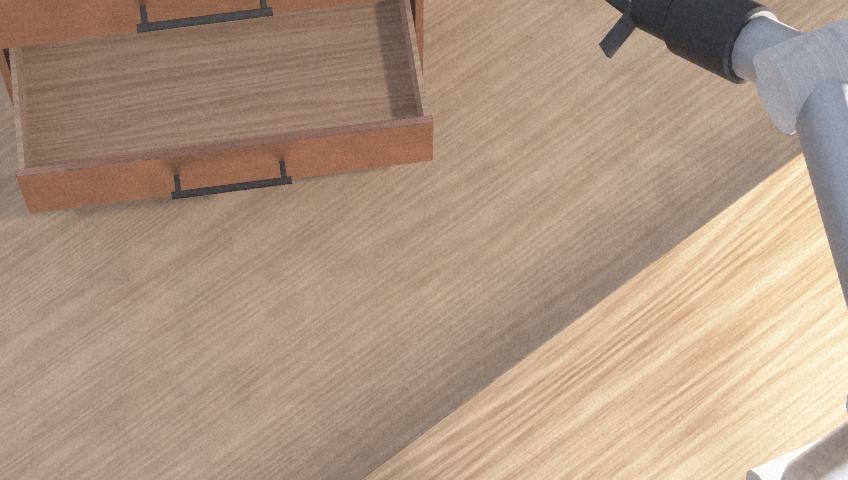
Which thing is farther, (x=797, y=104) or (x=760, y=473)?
(x=760, y=473)

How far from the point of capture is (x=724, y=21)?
1914 mm

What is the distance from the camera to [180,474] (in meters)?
3.16

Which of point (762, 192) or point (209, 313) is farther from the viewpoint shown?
point (209, 313)

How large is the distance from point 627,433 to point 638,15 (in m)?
0.48

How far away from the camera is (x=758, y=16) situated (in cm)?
191.8

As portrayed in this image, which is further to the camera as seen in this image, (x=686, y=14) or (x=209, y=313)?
(x=209, y=313)

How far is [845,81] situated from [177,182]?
143.8 centimetres

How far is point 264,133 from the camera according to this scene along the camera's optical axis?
126.68 inches

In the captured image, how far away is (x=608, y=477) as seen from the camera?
7.358 ft

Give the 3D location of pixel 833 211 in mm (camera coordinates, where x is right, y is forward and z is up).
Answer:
(326, 1792, 23)

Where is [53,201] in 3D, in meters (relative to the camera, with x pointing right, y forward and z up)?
(-0.517, 3.140, 0.054)

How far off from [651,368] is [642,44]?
1.24m

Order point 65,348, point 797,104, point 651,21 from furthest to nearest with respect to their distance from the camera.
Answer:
point 65,348 → point 651,21 → point 797,104

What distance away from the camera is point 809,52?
185.5 centimetres

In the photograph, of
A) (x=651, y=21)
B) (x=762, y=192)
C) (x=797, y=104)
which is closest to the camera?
(x=797, y=104)

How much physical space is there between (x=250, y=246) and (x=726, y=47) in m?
1.50

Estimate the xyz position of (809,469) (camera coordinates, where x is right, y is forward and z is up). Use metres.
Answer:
(0.329, 1.920, -0.196)

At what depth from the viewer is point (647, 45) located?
3.45 metres

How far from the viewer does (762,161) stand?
11.057 ft

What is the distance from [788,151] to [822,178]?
1584 millimetres

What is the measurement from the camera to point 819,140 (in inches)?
71.85

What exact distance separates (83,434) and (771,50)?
1.58m
